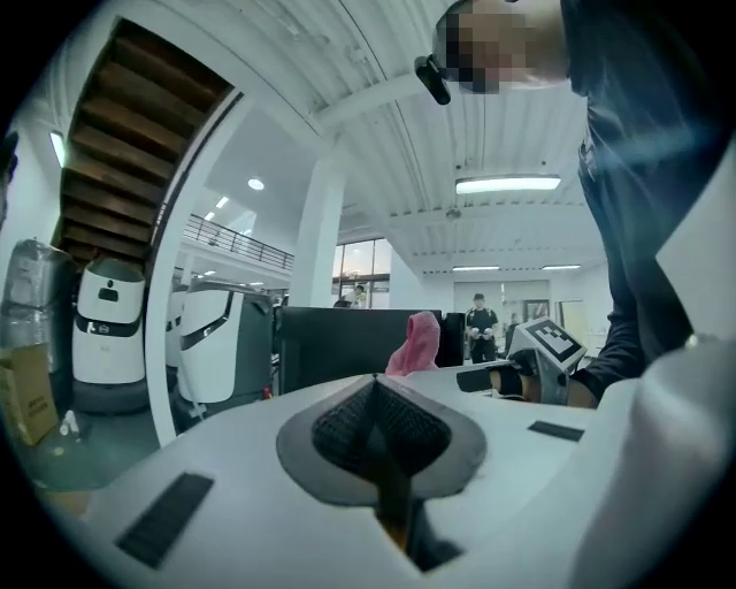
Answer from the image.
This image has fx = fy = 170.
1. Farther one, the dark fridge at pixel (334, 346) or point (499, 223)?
Point (499, 223).
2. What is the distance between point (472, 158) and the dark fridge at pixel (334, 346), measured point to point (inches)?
92.0 in.
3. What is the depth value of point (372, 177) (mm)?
2074 mm.
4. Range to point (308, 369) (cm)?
34.7 cm.
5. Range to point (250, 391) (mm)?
1062 mm.
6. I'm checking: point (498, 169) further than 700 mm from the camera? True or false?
True.
